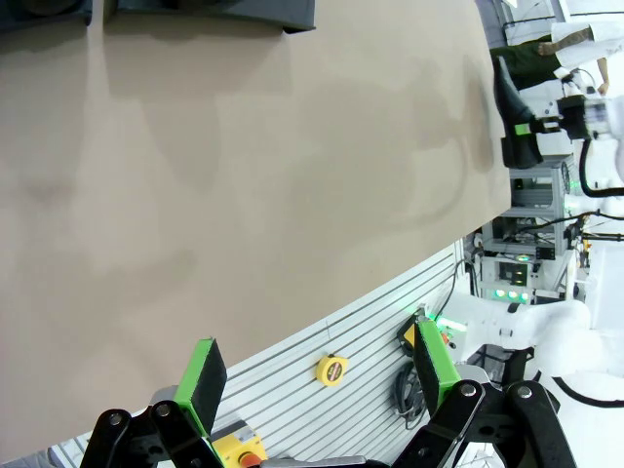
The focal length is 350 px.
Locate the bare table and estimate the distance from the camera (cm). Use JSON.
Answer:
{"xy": [214, 166], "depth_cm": 35.6}

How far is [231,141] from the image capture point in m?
0.367

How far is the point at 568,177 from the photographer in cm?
209.9

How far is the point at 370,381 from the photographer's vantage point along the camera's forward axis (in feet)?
2.494

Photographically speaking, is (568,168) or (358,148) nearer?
(358,148)

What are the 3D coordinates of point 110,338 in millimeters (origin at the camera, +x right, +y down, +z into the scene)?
(-198, 96, 295)

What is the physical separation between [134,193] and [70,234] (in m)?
0.073

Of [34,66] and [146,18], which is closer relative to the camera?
[34,66]

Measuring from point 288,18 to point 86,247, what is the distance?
30.4 cm

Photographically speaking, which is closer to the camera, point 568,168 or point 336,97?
point 336,97

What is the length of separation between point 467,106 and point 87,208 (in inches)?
28.92

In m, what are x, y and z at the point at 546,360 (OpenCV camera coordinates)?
(0.510, 0.265, 0.634)

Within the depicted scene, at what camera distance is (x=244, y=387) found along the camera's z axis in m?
0.554

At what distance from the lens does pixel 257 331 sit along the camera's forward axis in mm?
404

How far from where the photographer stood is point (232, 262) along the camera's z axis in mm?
378

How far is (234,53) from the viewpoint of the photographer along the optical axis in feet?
1.166

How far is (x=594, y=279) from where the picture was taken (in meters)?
2.142

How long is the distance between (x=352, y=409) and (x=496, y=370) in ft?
10.033
